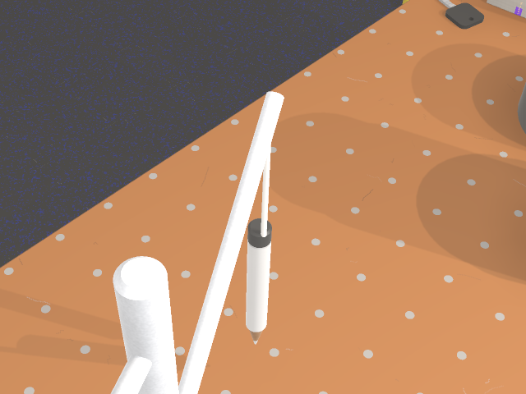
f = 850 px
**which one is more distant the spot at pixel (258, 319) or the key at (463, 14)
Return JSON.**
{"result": "key at (463, 14)"}

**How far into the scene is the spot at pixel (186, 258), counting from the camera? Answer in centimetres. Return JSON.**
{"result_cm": 50.1}

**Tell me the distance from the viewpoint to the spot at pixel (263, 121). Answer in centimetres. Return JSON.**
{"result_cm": 30.4}

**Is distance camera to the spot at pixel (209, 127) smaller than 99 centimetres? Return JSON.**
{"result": false}

